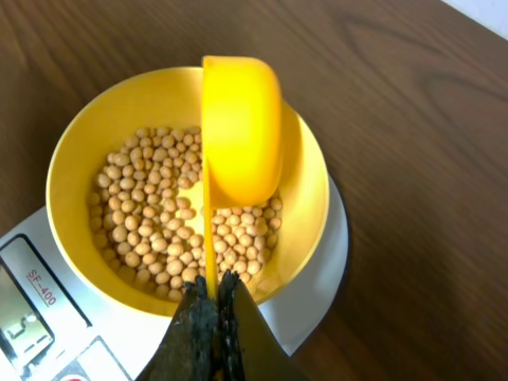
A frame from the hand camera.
Relative to the jaws, the side-to-side position of the pale yellow bowl at pixel (67, 181) is 6 cm to the left.
In the end effector's own frame, reaching the bright yellow scoop at pixel (242, 127) takes a move of 1 cm to the right, 4 cm up and 5 cm forward.
For the fingertips to be even with the white scale at pixel (8, 308), the arm must advance 6 cm.
The pale yellow bowl at pixel (67, 181) lies ahead of the gripper tips, along the gripper axis, by 7 cm.
With the gripper as reference, the white scale at pixel (8, 308) sits to the left.
